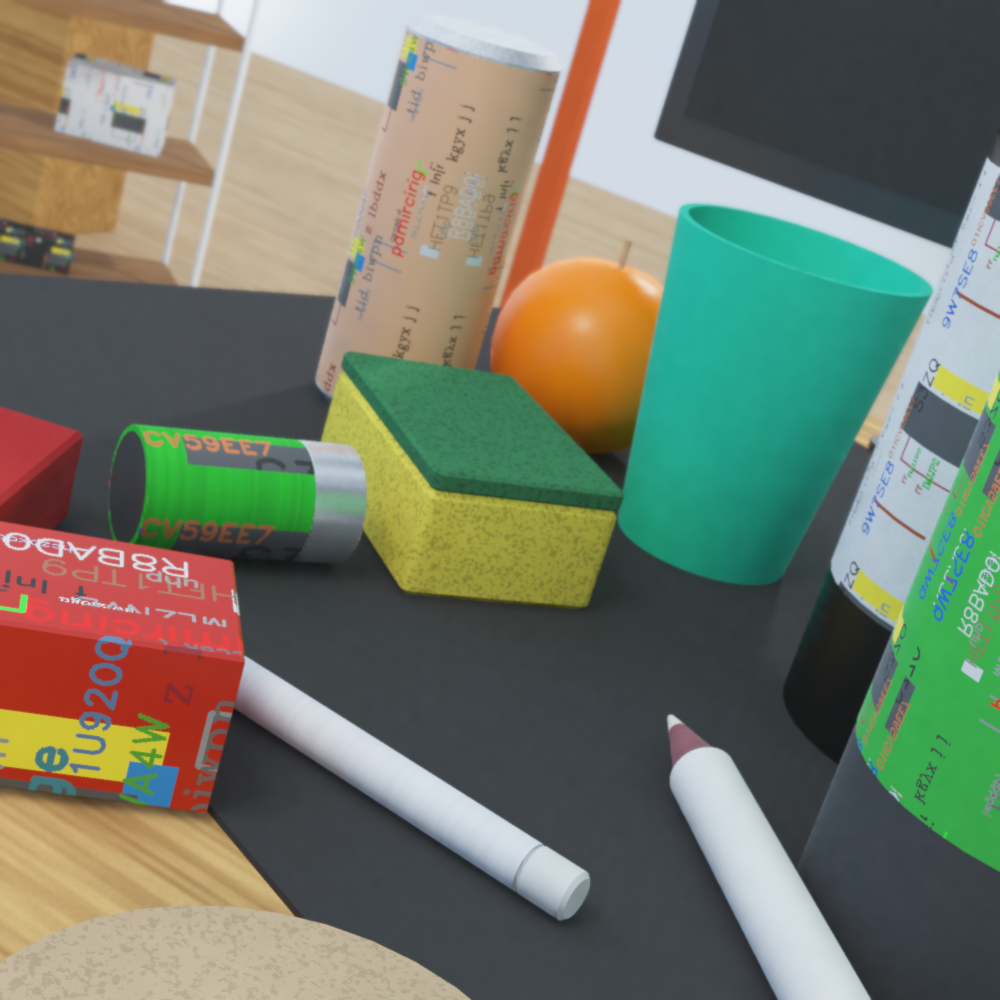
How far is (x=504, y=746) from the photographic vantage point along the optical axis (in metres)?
0.409

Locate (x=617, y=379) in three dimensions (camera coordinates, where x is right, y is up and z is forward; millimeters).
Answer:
(40, 41, 588)

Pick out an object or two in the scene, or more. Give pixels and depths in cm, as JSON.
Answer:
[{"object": "battery", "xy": [236, 495], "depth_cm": 44.2}, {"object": "can", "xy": [441, 195], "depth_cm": 55.8}]

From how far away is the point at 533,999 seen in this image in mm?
323

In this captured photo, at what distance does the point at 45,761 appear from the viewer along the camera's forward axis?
13.24 inches

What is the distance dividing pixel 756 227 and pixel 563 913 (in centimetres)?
29.6

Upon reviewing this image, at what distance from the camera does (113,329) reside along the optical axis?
60.6 centimetres

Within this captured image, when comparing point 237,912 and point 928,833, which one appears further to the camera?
point 928,833

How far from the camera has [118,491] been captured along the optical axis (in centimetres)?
45.0

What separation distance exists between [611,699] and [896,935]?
117 mm

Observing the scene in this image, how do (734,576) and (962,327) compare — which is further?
(734,576)

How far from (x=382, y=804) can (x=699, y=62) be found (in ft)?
1.186

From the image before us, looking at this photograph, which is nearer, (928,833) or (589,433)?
(928,833)

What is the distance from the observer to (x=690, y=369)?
52.7 centimetres

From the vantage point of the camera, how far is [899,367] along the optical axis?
4270mm

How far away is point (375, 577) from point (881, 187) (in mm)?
253

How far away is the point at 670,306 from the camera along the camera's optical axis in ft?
1.753

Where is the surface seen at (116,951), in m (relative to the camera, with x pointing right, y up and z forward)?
(-0.066, -0.078, 0.296)
